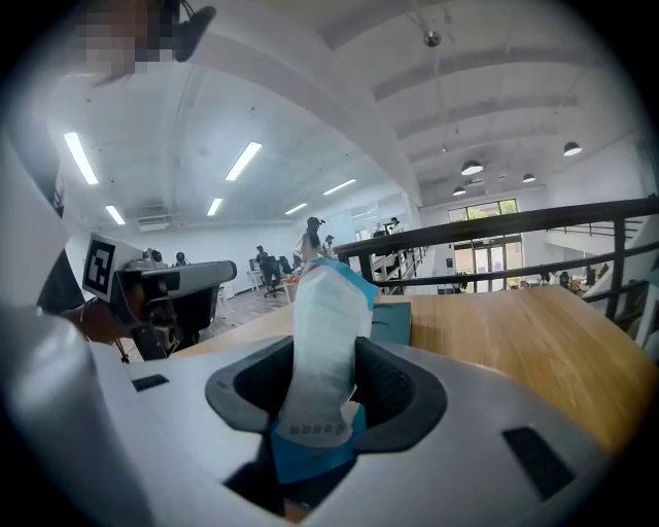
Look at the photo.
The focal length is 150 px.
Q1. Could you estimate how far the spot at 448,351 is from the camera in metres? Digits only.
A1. 0.26

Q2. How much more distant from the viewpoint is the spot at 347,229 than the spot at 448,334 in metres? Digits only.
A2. 5.59

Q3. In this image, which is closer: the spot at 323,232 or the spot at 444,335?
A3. spot at 444,335

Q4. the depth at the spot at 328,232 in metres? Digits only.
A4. 6.29

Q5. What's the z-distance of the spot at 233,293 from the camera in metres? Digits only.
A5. 5.43

